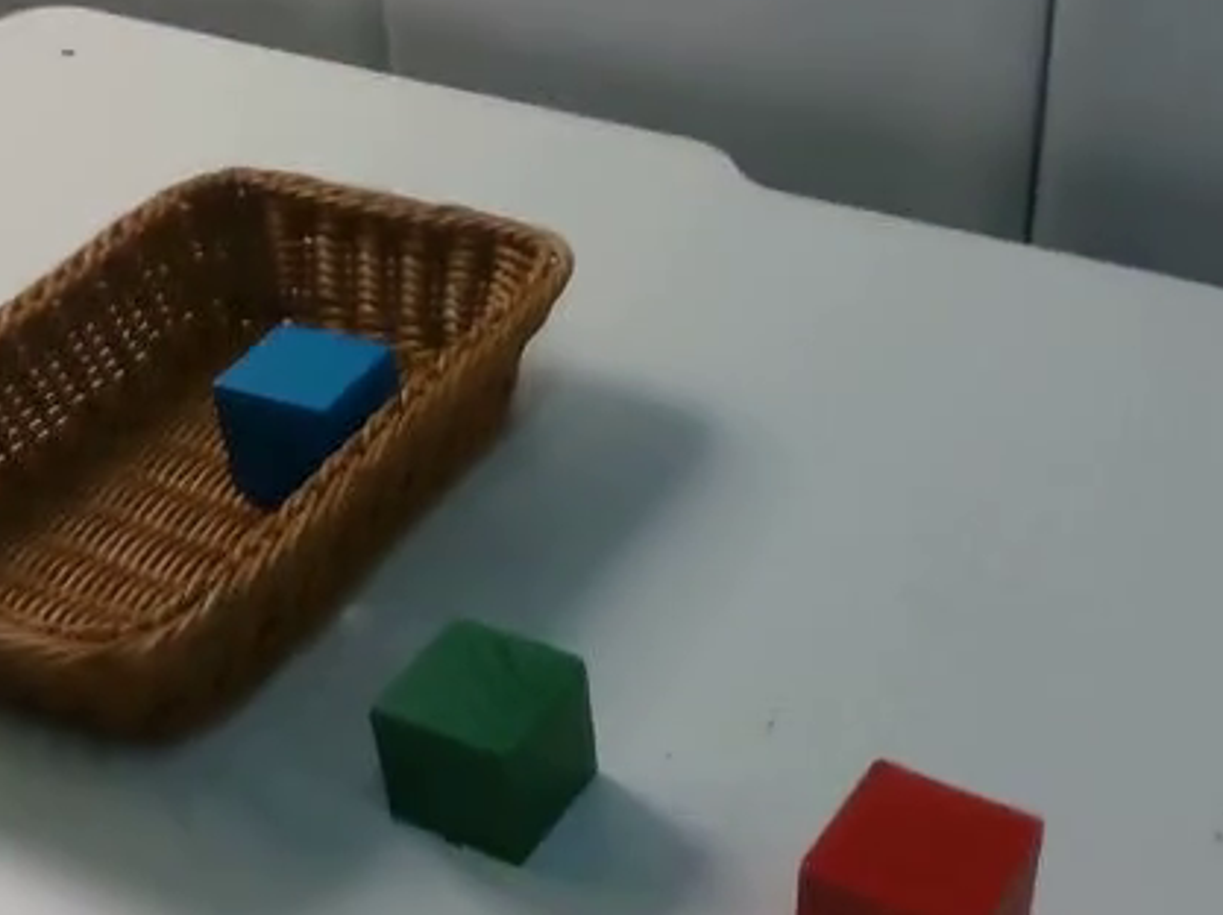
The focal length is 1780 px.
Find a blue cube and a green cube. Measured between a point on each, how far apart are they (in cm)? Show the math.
Blue cube: at (303, 388), depth: about 64.7 cm
Green cube: at (479, 725), depth: about 52.7 cm
Gap across the image: about 13.8 cm
Depth gap = 64.7 - 52.7 = 12.0 cm
Distance = sqrt(gap across the image^2 + depth gap^2) = sqrt(13.8^2 + 12.0^2) = 18.3 cm
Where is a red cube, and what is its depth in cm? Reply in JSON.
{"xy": [916, 881], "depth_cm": 46.6}
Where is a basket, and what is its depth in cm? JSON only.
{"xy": [24, 520], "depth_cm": 69.6}
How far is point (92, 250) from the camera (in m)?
0.737
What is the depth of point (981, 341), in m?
0.739
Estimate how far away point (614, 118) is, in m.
0.971
